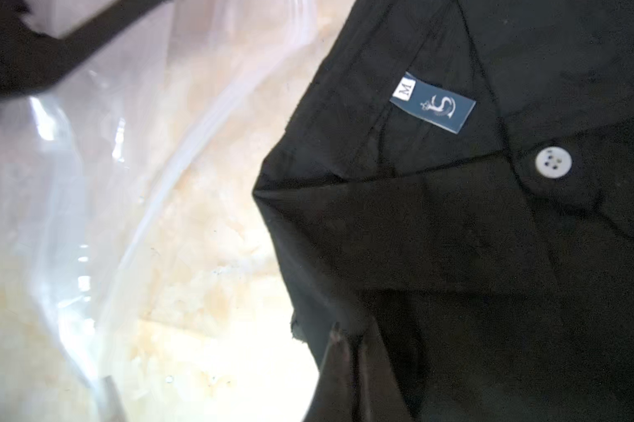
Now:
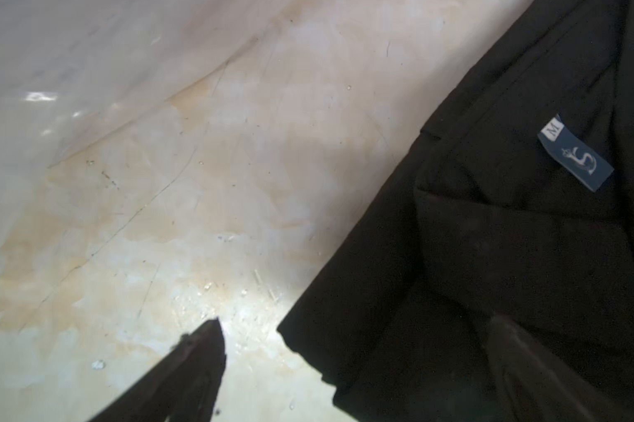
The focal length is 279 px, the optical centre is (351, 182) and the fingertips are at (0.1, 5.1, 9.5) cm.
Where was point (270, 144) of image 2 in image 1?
[229, 191]
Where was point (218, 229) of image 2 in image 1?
[212, 266]
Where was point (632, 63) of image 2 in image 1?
out of view
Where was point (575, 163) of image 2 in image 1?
[434, 112]
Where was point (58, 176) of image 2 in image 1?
[132, 258]
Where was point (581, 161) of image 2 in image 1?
[439, 107]
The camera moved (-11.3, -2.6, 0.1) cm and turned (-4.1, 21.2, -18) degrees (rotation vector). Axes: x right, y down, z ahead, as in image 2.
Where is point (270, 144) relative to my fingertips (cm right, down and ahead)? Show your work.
Match in image 1: (229, 191)
Lens distortion: small
With the camera's turn undone = (229, 191) rotated by (4.1, -21.2, 18) degrees = (83, 102)
Shift in x = 83 - 270 = -187 px
Pixels from centre = 83 - 351 = -268 px
Depth = (focal length * move right - pixels from centre * move ahead) / shift = (279 * (-11.3) - (-268) * 0.1) / (-187) = (-3152.7 - (-26.8)) / (-187) = -3125.9 / (-187) = 16.7 cm
Right of the camera: about -4.9 cm
Down from the camera: about -2.1 cm
Offset = (right, down, depth) - fingertips = (-4.9, -2.1, 16.7) - (0.1, 5.1, 9.5) = (-5.0, -7.2, 7.2) cm
Between the fingers? no
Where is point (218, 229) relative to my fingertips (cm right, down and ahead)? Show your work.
Match in image 1: (212, 266)
Lens distortion: small
With the camera's turn undone = (212, 266) rotated by (4.1, -21.2, 18) degrees = (24, 188)
Shift in x = 24 - 218 = -194 px
Pixels from centre = 24 - 351 = -327 px
Depth = (focal length * move right - pixels from centre * move ahead) / shift = (279 * (-11.3) - (-327) * 0.1) / (-194) = (-3152.7 - (-32.7)) / (-194) = -3120 / (-194) = 16.1 cm
Right of the camera: about -7.7 cm
Down from the camera: about 2.5 cm
Offset = (right, down, depth) - fingertips = (-7.7, 2.5, 16.1) - (0.1, 5.1, 9.5) = (-7.8, -2.6, 6.6) cm
Between the fingers? no
